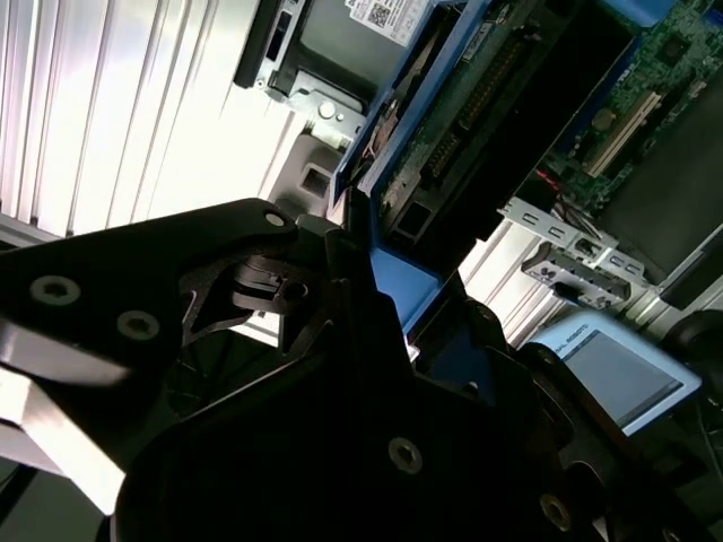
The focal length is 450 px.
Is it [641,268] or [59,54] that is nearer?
[641,268]

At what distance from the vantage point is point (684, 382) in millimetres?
557

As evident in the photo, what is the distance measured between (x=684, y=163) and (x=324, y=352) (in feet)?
1.407

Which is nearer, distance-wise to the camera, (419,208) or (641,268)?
(419,208)

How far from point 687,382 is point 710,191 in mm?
330

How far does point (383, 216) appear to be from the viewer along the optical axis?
14.3 centimetres

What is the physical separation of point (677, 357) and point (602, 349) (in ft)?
0.372

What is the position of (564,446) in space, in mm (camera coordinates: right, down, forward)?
(48, 42, 104)

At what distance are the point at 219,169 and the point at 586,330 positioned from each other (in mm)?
453

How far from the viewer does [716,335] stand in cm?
54.2

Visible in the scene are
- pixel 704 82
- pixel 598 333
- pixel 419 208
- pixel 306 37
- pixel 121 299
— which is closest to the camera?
pixel 121 299

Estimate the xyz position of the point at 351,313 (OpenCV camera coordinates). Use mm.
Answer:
(-2, 9, 89)

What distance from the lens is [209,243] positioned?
0.090 m

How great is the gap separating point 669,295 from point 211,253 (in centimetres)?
35.8

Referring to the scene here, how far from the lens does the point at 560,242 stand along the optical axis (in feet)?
1.016

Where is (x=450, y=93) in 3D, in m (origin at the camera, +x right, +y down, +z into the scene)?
(0.026, -0.052, 0.131)

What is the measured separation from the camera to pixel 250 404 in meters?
0.070

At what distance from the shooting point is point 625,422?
23.82 inches

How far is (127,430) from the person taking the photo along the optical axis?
64 mm

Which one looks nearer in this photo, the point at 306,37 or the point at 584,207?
the point at 306,37

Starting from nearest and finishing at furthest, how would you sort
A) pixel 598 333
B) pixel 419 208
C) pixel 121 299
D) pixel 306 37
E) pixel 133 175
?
pixel 121 299 → pixel 419 208 → pixel 306 37 → pixel 133 175 → pixel 598 333

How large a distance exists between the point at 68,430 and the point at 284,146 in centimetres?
42.0

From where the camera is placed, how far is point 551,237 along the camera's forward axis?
0.308 m
